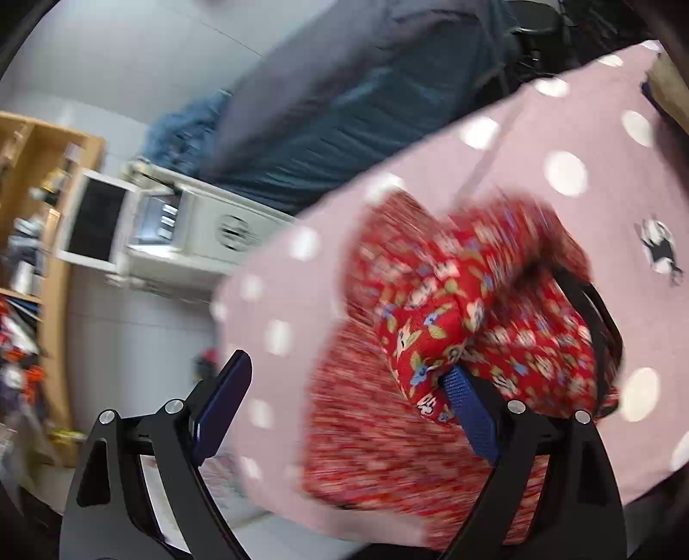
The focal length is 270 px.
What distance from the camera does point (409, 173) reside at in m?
0.427

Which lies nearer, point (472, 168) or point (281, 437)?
point (472, 168)

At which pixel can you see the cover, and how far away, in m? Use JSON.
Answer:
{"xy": [538, 129], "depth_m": 0.283}

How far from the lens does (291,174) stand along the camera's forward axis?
1206mm

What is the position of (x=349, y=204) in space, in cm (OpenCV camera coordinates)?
(1.4, -15.1, 49.7)

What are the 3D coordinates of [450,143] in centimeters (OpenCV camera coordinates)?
(18.7, -24.1, 38.4)

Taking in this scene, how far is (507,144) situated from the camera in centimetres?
32.2

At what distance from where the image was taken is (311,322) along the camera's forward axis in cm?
51.4

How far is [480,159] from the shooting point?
35.2 centimetres

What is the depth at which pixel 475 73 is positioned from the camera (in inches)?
23.66

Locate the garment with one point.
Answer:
(452, 310)

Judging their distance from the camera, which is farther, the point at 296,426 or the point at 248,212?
the point at 248,212

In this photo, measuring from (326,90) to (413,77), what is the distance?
11.49 inches

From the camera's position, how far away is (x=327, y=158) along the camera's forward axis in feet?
3.584

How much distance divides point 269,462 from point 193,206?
0.914m

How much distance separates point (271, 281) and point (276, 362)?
0.187 m

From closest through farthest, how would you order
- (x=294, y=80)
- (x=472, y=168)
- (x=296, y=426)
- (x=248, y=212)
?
1. (x=472, y=168)
2. (x=296, y=426)
3. (x=294, y=80)
4. (x=248, y=212)

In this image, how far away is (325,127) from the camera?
2.930 ft

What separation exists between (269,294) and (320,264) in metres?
0.166
